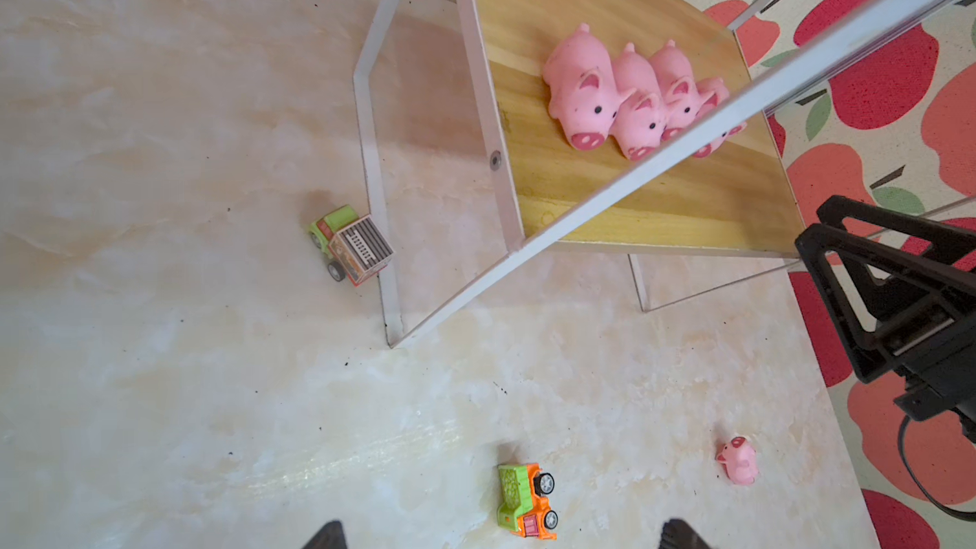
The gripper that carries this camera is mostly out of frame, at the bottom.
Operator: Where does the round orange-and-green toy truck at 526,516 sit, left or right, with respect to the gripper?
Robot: right
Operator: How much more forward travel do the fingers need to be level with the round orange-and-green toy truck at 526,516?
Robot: approximately 0.135 meters
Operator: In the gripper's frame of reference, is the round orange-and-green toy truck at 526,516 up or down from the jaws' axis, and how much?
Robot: 0.169 meters down
